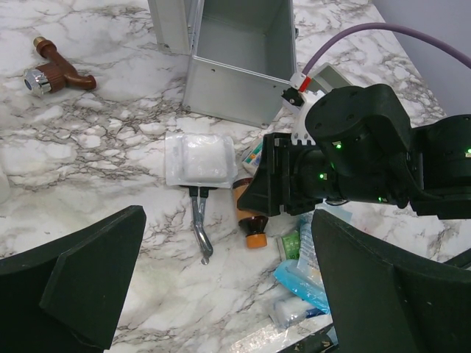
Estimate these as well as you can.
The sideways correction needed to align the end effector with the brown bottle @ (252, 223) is 29 mm to the right.
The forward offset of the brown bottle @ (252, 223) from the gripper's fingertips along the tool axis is 137 mm.
